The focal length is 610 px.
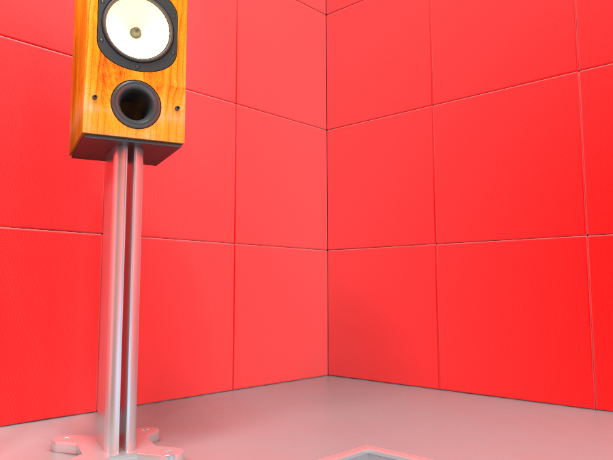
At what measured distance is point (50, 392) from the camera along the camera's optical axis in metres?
1.59

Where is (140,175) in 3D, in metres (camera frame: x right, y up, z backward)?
(-0.35, 0.11, -1.25)

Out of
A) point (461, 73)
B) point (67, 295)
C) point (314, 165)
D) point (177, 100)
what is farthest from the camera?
point (314, 165)

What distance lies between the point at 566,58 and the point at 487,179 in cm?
44

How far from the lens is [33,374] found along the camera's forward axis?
156 centimetres

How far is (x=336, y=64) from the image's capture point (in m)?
2.51

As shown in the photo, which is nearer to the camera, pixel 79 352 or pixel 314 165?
pixel 79 352

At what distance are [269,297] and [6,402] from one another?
3.13ft

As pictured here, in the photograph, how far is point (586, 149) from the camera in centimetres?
182

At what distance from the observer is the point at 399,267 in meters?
2.23

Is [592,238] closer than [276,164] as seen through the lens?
Yes

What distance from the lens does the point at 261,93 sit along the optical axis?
2248mm

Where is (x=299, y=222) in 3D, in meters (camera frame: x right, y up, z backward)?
(-0.03, 0.03, -2.35)

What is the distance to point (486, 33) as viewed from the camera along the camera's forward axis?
2061 millimetres

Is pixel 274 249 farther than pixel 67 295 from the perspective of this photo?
Yes

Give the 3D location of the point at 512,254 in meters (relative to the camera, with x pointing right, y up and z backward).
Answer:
(0.66, -0.08, -1.95)

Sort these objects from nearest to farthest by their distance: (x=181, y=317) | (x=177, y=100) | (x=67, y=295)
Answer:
(x=177, y=100) → (x=67, y=295) → (x=181, y=317)

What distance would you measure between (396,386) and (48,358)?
117cm

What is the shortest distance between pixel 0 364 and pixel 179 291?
568mm

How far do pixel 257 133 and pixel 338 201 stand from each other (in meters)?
0.45

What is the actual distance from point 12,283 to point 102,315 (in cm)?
41

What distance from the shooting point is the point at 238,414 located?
1.66 m

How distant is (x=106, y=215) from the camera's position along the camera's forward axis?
50.6 inches
